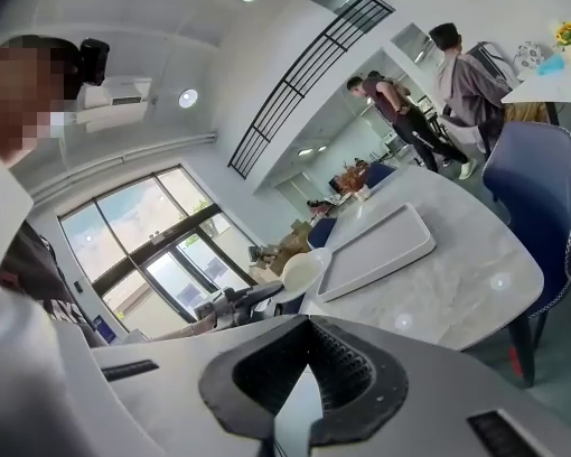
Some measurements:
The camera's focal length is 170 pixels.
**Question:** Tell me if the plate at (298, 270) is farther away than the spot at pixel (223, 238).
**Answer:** no

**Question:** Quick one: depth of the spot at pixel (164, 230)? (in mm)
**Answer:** about 3468 mm

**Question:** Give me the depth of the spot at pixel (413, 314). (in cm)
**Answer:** about 23 cm

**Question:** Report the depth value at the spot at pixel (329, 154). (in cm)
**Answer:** about 596 cm

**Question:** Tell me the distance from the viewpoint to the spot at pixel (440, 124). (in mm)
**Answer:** about 1638 mm

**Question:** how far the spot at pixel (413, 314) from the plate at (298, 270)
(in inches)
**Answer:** about 9 in

